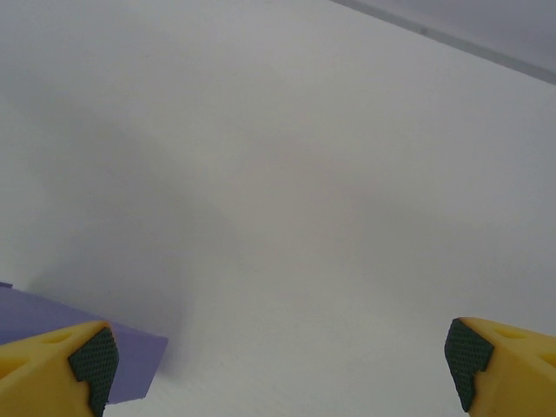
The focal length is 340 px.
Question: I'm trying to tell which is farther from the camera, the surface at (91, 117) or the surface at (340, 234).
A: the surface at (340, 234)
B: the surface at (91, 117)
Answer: B

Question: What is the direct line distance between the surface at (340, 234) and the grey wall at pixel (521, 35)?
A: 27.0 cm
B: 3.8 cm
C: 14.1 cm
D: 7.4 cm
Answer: A

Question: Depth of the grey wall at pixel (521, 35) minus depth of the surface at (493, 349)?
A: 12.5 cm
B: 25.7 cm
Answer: B

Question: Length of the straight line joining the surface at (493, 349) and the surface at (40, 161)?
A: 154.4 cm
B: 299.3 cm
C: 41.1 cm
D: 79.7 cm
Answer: C

